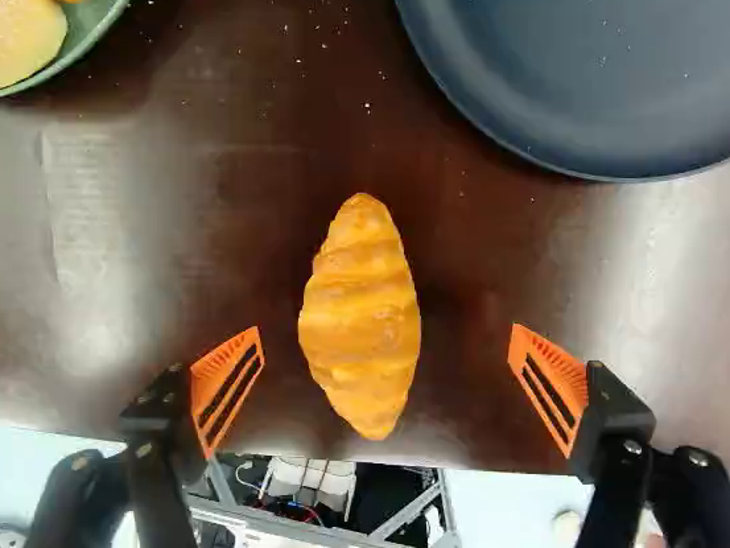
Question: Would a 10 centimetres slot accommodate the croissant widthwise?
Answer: yep

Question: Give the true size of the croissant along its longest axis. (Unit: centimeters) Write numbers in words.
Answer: fourteen centimetres

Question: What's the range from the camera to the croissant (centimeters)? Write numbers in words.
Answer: fifteen centimetres

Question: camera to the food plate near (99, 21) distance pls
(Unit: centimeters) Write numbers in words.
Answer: sixteen centimetres

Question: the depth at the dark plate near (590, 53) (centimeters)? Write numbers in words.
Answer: sixteen centimetres

